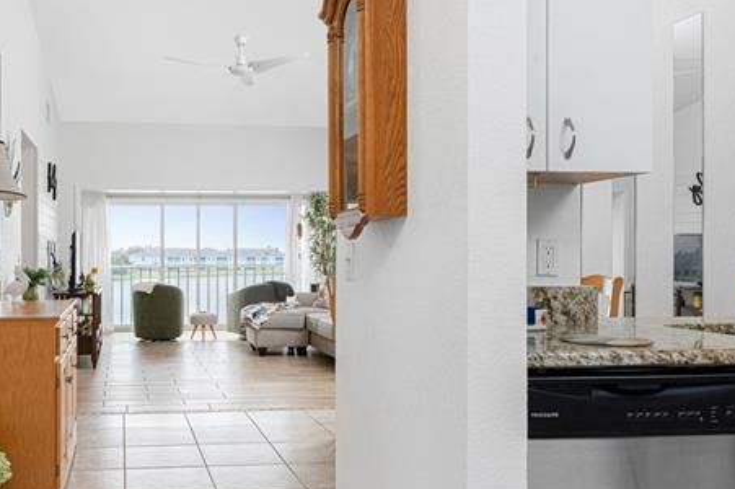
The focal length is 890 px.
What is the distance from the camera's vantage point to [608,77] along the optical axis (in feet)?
8.26

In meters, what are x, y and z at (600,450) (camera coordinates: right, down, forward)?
(0.52, 0.47, 2.05)

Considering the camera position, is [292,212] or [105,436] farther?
[292,212]

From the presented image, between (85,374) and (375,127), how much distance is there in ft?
22.7

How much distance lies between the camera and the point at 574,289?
9.23 ft

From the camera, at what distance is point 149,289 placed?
11753 millimetres

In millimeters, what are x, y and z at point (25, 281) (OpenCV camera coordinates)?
(-2250, 241, 5676)

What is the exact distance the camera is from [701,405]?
210cm

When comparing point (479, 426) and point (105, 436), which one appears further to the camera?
point (105, 436)

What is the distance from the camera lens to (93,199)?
1193cm

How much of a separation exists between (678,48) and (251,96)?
747 centimetres

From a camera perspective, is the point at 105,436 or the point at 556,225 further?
the point at 105,436

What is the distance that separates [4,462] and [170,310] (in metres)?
8.41

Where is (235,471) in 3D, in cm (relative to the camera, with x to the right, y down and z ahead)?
(-70, 119, 459)

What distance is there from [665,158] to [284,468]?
2.43m

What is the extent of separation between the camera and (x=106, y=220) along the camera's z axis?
1220 cm

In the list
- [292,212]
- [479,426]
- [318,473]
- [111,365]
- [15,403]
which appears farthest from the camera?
[292,212]

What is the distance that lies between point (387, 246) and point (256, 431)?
3587mm

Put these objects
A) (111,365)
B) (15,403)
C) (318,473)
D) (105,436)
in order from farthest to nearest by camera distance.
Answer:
(111,365), (105,436), (318,473), (15,403)

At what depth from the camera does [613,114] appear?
8.25 ft

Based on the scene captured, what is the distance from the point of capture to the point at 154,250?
1289cm

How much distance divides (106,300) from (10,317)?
30.3 feet

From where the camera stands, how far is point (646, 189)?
13.7 ft
